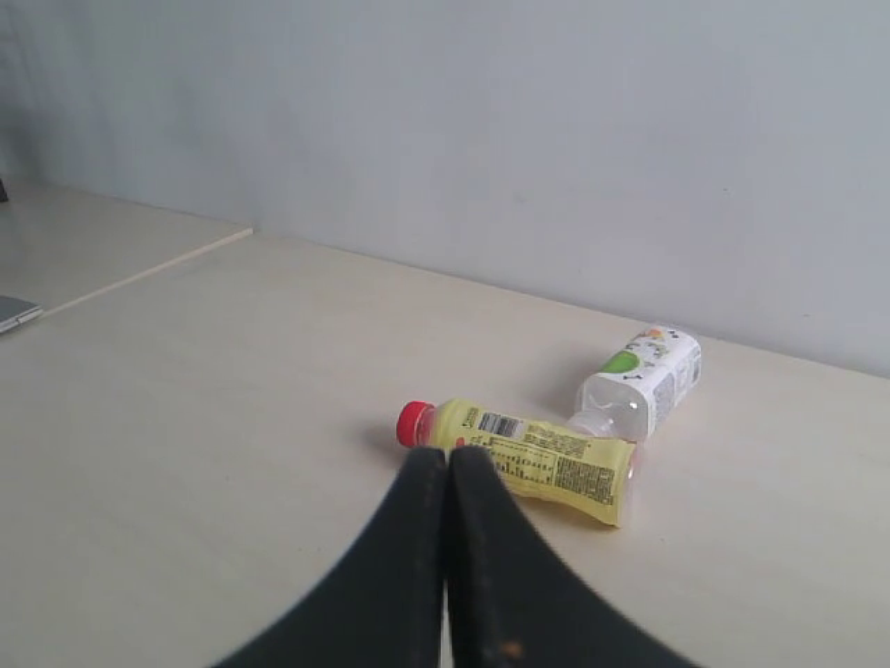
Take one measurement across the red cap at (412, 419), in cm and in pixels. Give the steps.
Real size ≈ 3.8 cm
Endpoints: (402, 443), (420, 401)
Apparent size = √((420 - 402)² + (443 - 401)²) = 46 px
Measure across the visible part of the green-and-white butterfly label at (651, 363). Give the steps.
Real size ≈ 6.7 cm
Endpoints: (631, 340), (681, 398)
Apparent size = √((681 - 631)² + (398 - 340)²) = 77 px
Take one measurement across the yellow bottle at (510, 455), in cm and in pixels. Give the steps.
Real size ≈ 19.4 cm
Endpoints: (398, 427), (629, 485)
Apparent size = √((629 - 398)² + (485 - 427)²) = 238 px
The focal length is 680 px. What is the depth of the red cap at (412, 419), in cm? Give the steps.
Depth = focal length · real size / apparent size = 680 · 3.8 / 46 = 56.2 cm
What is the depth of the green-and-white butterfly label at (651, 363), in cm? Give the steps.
Depth = focal length · real size / apparent size = 680 · 6.7 / 77 = 59.2 cm
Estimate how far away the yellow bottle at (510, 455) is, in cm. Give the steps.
Depth = focal length · real size / apparent size = 680 · 19.4 / 238 = 55.4 cm
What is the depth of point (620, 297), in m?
0.819
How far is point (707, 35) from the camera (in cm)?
64.1
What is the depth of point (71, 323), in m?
0.877
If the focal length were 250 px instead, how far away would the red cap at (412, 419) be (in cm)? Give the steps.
Depth = focal length · real size / apparent size = 250 · 3.8 / 46 = 20.7 cm
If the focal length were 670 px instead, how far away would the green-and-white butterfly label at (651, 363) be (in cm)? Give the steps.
Depth = focal length · real size / apparent size = 670 · 6.7 / 77 = 58.3 cm
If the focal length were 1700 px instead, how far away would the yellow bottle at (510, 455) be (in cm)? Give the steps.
Depth = focal length · real size / apparent size = 1700 · 19.4 / 238 = 138.6 cm
